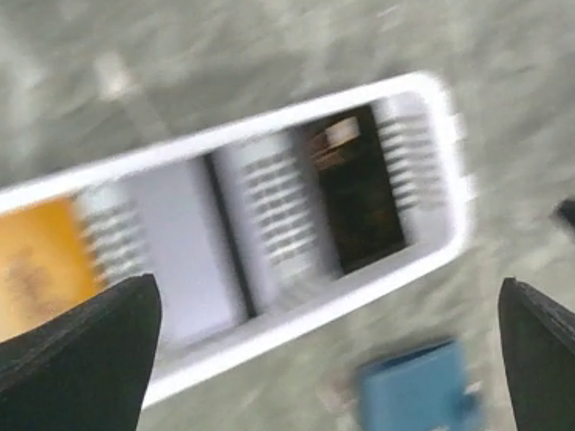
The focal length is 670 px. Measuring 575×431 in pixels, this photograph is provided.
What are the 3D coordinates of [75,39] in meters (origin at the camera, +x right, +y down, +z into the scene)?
(-0.095, -0.080, 0.314)

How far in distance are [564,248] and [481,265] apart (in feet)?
0.263

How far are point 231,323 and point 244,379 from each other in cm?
4.9

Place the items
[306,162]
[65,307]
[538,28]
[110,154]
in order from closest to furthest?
[65,307] < [110,154] < [306,162] < [538,28]

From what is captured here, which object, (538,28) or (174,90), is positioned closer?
(174,90)

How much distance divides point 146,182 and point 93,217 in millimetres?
28

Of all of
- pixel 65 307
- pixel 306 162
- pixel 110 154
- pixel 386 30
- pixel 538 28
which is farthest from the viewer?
pixel 538 28

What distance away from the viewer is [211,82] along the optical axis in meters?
0.343

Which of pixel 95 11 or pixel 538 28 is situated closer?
pixel 95 11

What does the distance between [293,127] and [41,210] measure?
0.125m

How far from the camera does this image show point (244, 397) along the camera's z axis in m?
0.369

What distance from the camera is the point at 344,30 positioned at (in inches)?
14.66

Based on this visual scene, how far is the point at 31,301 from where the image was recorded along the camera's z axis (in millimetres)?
298

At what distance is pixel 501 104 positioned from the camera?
428 mm

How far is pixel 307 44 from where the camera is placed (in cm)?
36.4

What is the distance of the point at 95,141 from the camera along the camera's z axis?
32.2cm

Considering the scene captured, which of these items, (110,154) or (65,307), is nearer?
(65,307)

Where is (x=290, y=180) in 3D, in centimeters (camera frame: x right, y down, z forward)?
(0.2, -1.8, 35.0)

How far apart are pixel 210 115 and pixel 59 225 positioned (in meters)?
0.092

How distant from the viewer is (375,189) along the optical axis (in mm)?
367

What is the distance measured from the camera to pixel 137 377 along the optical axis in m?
0.138

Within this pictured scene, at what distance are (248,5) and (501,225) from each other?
220 millimetres

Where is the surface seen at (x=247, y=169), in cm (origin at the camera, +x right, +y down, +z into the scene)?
(-1.9, -2.3, 33.6)
